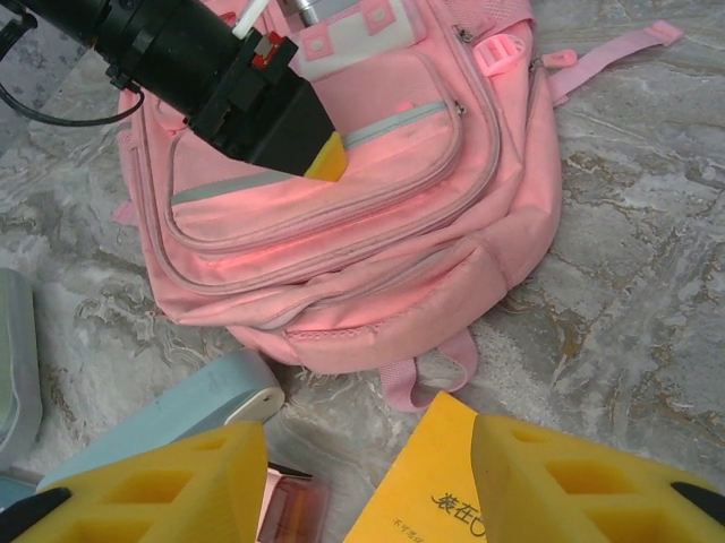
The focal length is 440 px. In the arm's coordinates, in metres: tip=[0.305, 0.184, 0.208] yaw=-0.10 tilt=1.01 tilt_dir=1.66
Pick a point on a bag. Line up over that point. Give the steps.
Bag: pixel (364, 272)
Going straight down, the gripper lands at: (464, 496)
Gap right in the picture ~ -0.036 m
Gap up in the picture ~ 0.116 m
Picture right, in the arm's axes = (cos(yaw), sin(yaw)) = (cos(-0.10), sin(-0.10)) = (0.995, -0.100)
Picture up, in the arm's axes = (-sin(yaw), cos(yaw)) = (0.100, 0.995)
Move = gap right * picture right + gap up * picture up = -0.036 * (0.995, -0.100) + 0.116 * (0.100, 0.995) = (-0.024, 0.119) m
New position = tip + move = (0.305, 0.184) + (-0.024, 0.119) = (0.281, 0.303) m
Length of the move = sqrt((-0.024)**2 + 0.119**2) = 0.121 m
Already lined up (within 0.02 m)? 0.121 >= 0.02, so no
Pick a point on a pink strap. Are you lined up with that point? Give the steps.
Pink strap: pixel (399, 378)
Going straight down, the gripper lands at: (464, 496)
Gap right in the picture ~ -0.034 m
Gap up in the picture ~ 0.073 m
Picture right, in the arm's axes = (cos(yaw), sin(yaw)) = (cos(-0.10), sin(-0.10)) = (0.995, -0.100)
Picture up, in the arm's axes = (-sin(yaw), cos(yaw)) = (0.100, 0.995)
Move = gap right * picture right + gap up * picture up = -0.034 * (0.995, -0.100) + 0.073 * (0.100, 0.995) = (-0.027, 0.076) m
New position = tip + move = (0.305, 0.184) + (-0.027, 0.076) = (0.278, 0.260) m
Length of the move = sqrt((-0.027)**2 + 0.076**2) = 0.081 m
Lined up (within 0.02 m)? 0.081 >= 0.02, so no
